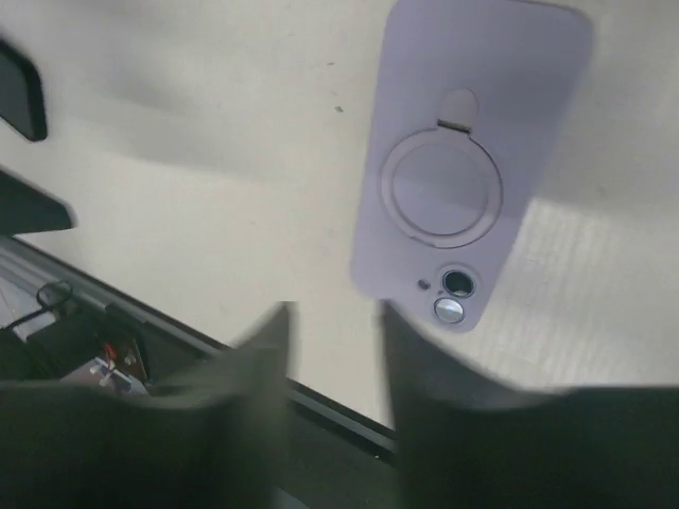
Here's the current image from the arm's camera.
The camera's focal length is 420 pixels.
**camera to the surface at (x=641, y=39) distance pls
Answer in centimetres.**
14.7 cm

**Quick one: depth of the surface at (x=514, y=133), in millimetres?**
180 mm

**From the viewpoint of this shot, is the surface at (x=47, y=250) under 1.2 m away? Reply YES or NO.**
YES

